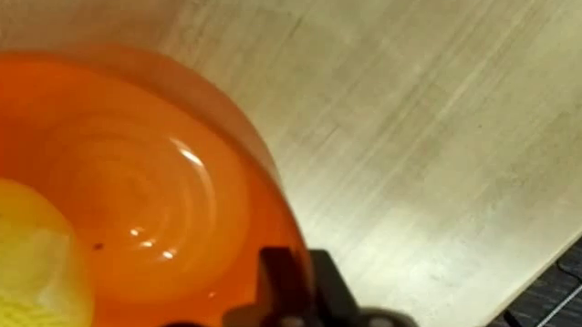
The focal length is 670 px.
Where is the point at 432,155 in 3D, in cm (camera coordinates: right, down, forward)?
(5.0, -0.2, 25.3)

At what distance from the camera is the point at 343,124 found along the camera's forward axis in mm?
240

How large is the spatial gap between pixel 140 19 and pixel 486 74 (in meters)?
0.118

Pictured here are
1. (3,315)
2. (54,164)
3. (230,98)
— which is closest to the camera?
(3,315)

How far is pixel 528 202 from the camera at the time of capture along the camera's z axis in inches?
10.65

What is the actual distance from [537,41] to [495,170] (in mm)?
47

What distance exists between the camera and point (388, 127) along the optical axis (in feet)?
0.800

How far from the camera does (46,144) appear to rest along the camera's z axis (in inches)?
7.92

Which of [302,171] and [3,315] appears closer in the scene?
[3,315]

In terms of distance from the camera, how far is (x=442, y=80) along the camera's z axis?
0.241m

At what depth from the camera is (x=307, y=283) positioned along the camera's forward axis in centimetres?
14.7

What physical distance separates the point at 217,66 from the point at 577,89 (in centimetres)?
12.6

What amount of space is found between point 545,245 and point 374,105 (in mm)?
98

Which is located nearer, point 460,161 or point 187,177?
point 187,177

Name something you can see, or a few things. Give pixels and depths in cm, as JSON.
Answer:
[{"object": "yellow lemon", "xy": [1, 271], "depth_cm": 18.2}]

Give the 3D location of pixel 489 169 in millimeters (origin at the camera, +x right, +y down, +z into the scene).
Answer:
(71, 3, 261)

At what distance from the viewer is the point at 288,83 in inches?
9.01

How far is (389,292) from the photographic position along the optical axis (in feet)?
0.908
